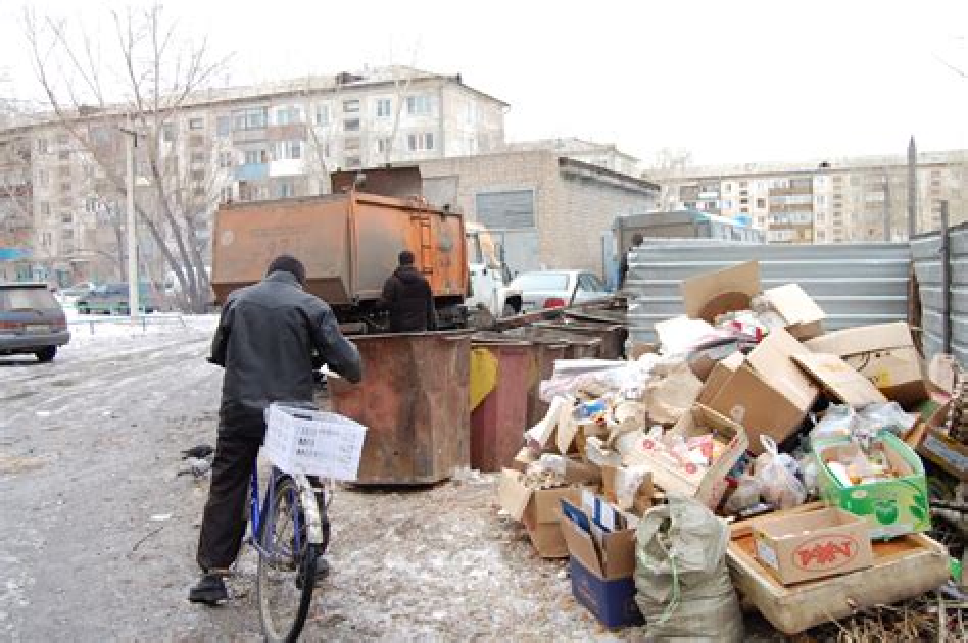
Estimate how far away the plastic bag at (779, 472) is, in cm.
435.9
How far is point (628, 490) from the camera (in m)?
4.332
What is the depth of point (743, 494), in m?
4.391
